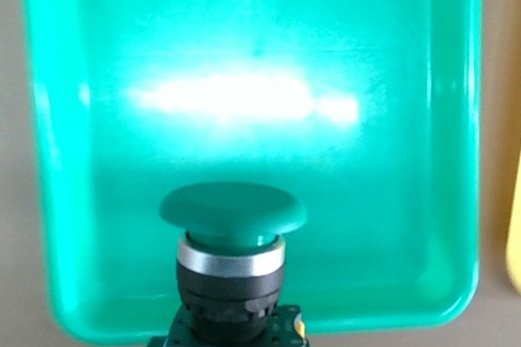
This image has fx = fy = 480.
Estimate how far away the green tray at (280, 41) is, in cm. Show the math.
Actual size ≈ 25.0 cm
Edges: (36, 118), (477, 118)
Size in pixels = 477 - 36 = 441 px
Distance = focal length * actual size / size in pixels = 480 * 25.0 / 441 = 27.2 cm
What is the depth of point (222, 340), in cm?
13.2
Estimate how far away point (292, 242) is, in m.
0.301
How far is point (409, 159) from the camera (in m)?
0.300
